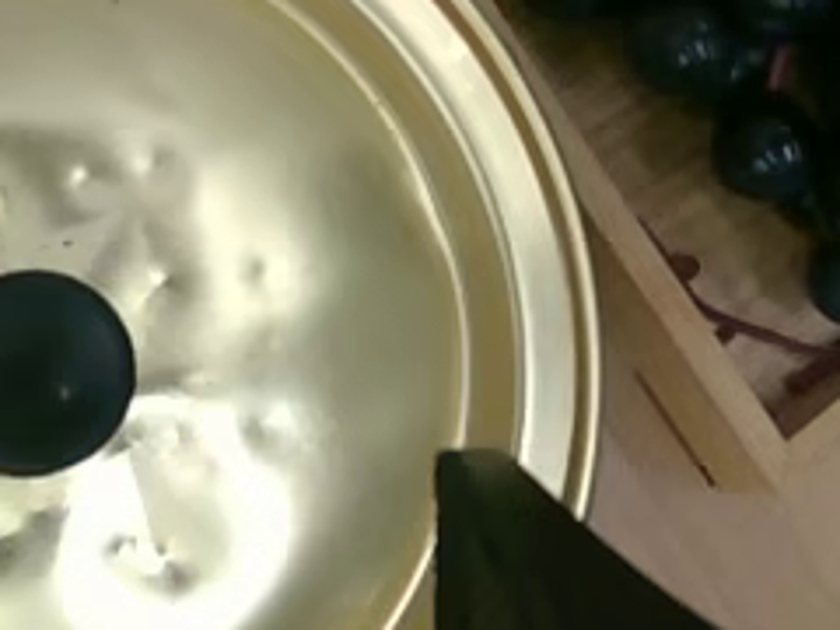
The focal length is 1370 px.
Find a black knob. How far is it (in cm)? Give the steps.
Position in the image: (33, 369)
Edges: (31, 271), (31, 474)
Size in the image = 474 - 271 = 203 px
True size ≈ 2.7 cm
Distance from the camera = focal length * true size / size in the image = 1370 * 2.7 / 203 = 18.2 cm
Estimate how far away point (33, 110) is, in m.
0.193
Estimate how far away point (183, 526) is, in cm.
19.0
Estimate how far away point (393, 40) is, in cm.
20.8
